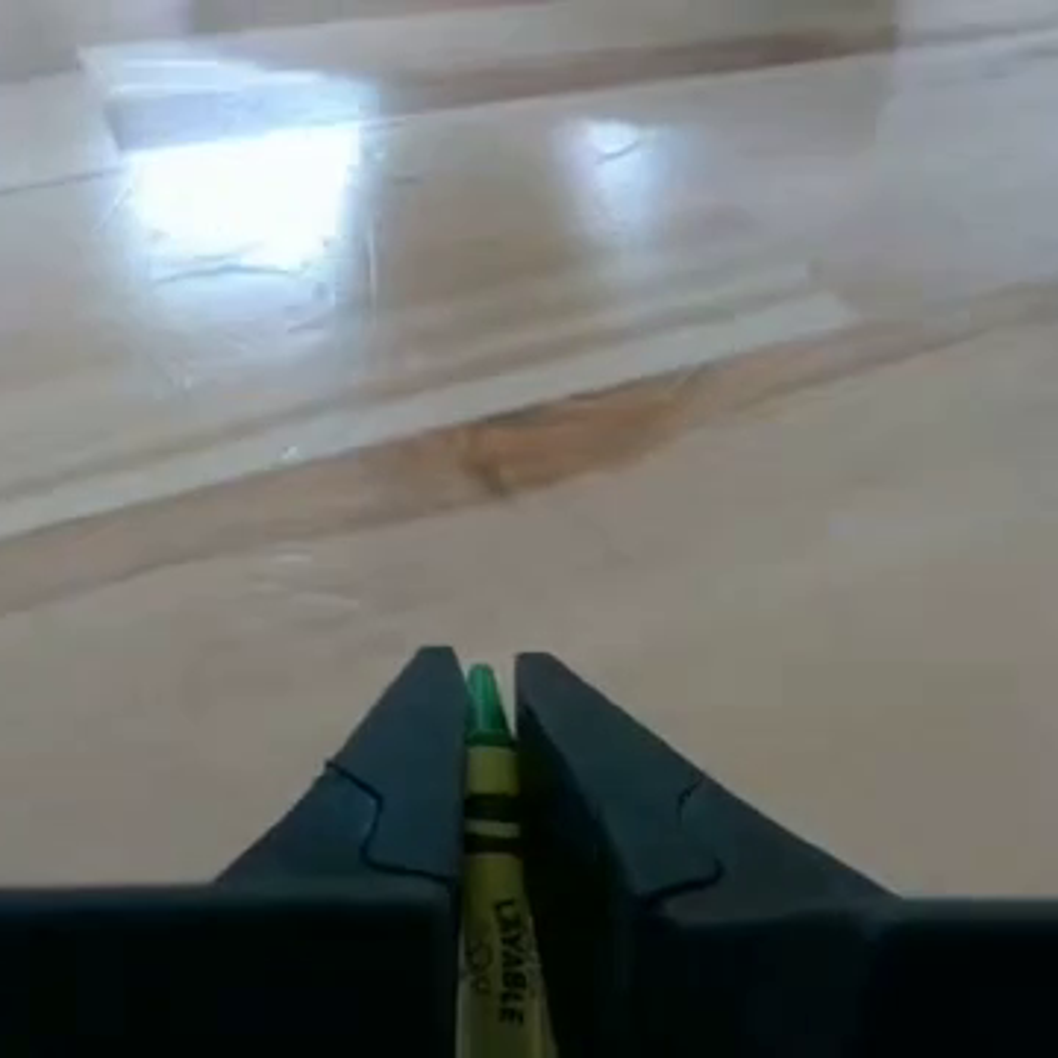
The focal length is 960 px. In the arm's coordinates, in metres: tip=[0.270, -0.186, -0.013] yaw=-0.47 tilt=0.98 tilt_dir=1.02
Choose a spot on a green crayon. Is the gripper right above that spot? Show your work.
Green crayon: pixel (489, 794)
Going straight down, the gripper lands at: (500, 702)
Gap right in the image ≈ -0.004 m
Gap up in the image ≈ -0.016 m
Image right, in the arm's axes = (cos(yaw), sin(yaw)) = (cos(-0.47), sin(-0.47)) = (0.892, -0.453)
Image up, in the arm's axes = (-sin(yaw), cos(yaw)) = (0.453, 0.892)
Move = gap right × image right + gap up × image up = -0.004 × (0.892, -0.453) + (-0.016) × (0.453, 0.892) = (-0.011, -0.012) m
Target = tip + move = (0.270, -0.186) + (-0.011, -0.012) = (0.259, -0.198) m
Distance to move = √((-0.011)² + (-0.012)²) = 0.016 m
Lined up (within 0.02 m)? 0.016 < 0.02, so yes
